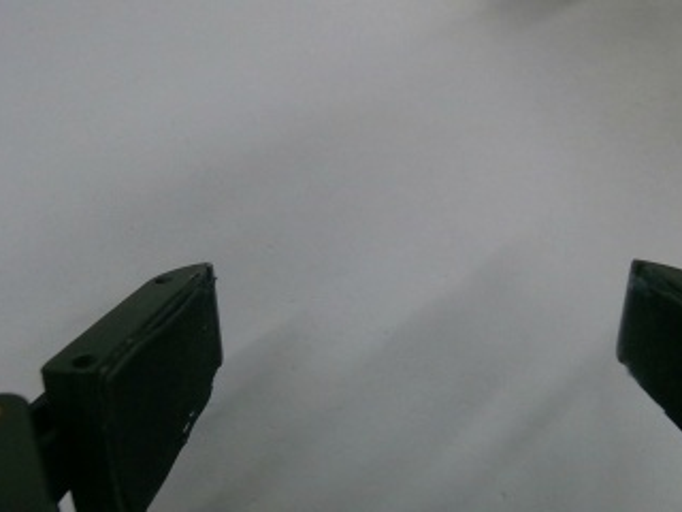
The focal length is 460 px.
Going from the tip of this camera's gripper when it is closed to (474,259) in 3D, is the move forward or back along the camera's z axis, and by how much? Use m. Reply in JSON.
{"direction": "forward", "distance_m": 0.022}

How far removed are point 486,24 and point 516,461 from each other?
0.554 feet

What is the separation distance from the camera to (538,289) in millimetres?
129

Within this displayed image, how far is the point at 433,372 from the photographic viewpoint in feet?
0.38

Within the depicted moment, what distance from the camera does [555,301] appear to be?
12.7 centimetres

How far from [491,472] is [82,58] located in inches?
7.39

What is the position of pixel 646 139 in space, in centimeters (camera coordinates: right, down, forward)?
(11.1, -4.2, 16.0)

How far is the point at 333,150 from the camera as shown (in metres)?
0.15

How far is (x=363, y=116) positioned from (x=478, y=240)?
0.197ft

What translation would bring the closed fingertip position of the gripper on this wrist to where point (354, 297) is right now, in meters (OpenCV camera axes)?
(-0.014, 0.005, 0.015)

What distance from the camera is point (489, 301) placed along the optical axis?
0.417 feet

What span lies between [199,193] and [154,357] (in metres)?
0.08

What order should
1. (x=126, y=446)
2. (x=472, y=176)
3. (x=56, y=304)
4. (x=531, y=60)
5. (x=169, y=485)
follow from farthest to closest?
(x=531, y=60), (x=472, y=176), (x=56, y=304), (x=169, y=485), (x=126, y=446)

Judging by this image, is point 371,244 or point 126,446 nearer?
point 126,446

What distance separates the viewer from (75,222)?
0.14 metres

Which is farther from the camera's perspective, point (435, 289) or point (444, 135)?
point (444, 135)

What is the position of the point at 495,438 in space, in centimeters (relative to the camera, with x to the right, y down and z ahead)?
(3.7, 4.4, 10.9)

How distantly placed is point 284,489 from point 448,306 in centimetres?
6.1

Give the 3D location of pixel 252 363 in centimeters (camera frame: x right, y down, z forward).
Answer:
(-2.2, 2.7, 11.7)

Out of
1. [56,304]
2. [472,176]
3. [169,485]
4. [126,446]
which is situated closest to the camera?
[126,446]

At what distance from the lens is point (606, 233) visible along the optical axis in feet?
0.46

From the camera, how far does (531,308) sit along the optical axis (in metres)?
0.13

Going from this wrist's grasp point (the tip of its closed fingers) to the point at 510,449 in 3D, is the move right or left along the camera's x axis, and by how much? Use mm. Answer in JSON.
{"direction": "right", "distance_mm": 23}

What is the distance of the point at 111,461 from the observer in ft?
0.20

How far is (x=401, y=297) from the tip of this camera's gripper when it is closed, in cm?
1.6

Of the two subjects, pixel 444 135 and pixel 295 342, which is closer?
pixel 295 342

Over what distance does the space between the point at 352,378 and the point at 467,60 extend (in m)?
0.13
